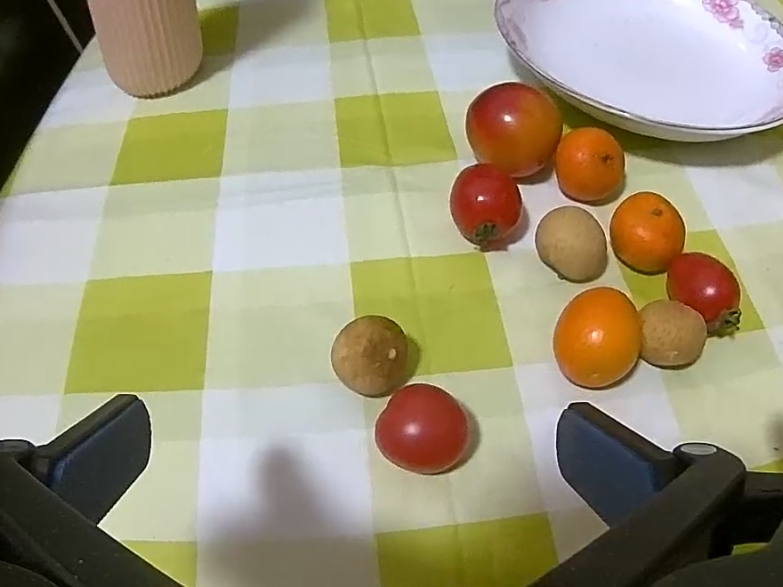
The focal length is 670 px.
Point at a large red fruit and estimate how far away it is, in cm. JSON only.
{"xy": [515, 122], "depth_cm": 27.8}
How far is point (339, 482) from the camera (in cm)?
20.8
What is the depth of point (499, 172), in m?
0.269
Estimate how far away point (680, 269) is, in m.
0.241
